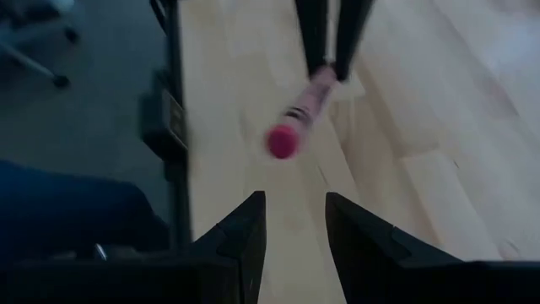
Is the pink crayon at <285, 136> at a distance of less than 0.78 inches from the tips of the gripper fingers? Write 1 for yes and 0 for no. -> 0
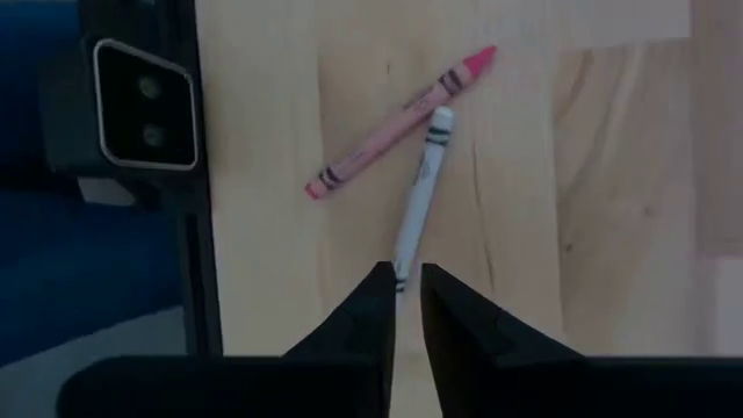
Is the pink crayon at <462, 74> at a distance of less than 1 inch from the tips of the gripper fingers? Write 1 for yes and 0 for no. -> 0
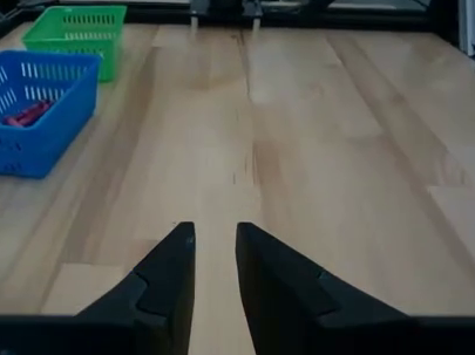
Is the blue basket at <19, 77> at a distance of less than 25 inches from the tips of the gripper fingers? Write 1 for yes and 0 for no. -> 1
